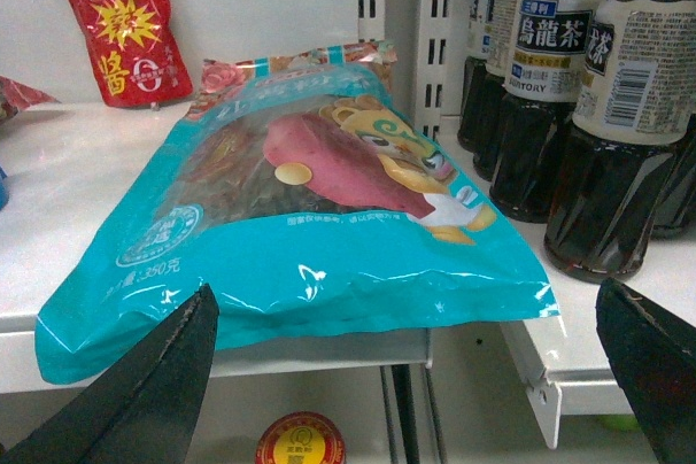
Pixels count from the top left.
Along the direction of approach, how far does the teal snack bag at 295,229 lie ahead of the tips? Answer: approx. 9.8 centimeters
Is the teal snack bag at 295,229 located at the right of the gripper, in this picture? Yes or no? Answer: no
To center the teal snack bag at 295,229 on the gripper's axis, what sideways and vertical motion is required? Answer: 3.9 centimeters left and 4.4 centimeters down
